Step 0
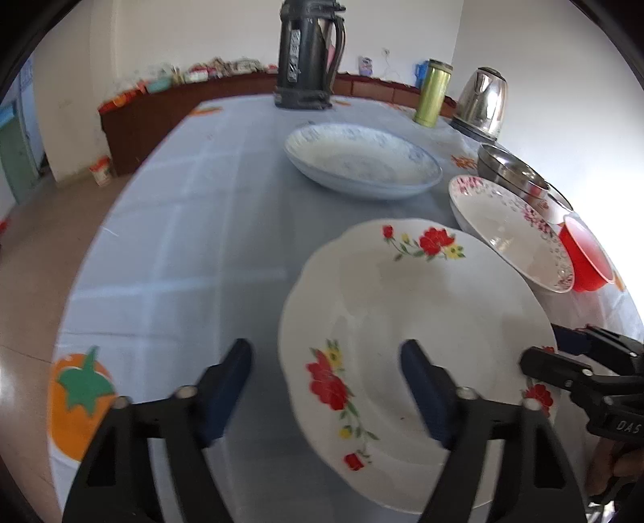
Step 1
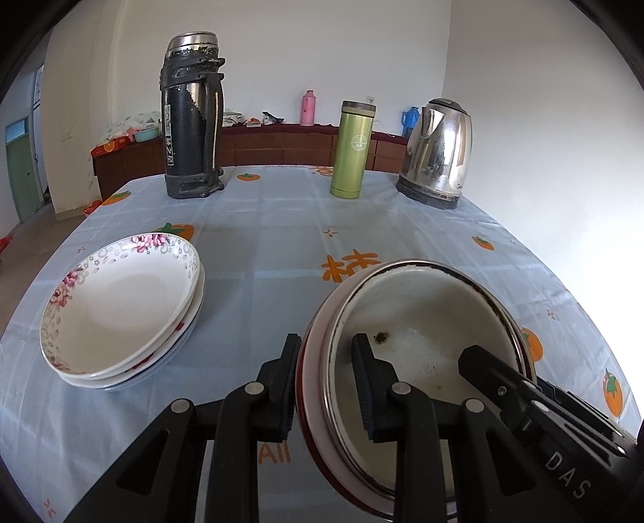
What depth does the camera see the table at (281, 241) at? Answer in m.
0.309 meters.

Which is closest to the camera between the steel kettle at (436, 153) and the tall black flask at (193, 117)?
The tall black flask.

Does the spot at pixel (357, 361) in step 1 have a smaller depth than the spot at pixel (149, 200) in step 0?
Yes.

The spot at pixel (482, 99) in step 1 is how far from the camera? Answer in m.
1.389 meters.

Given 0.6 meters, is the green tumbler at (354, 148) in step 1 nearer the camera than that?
Yes.

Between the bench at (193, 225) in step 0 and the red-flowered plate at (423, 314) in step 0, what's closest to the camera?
The red-flowered plate.

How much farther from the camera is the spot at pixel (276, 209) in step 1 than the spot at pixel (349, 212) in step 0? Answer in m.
0.171 meters.

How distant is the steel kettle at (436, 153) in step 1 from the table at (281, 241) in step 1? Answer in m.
0.390 meters.

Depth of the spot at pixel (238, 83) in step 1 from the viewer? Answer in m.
1.680 meters.

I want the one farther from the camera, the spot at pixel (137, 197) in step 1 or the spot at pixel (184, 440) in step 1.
The spot at pixel (137, 197) in step 1.

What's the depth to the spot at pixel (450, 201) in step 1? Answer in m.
0.484 meters.

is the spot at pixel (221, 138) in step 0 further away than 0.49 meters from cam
No.

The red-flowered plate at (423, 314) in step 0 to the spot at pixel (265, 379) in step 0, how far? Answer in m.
0.102 meters.

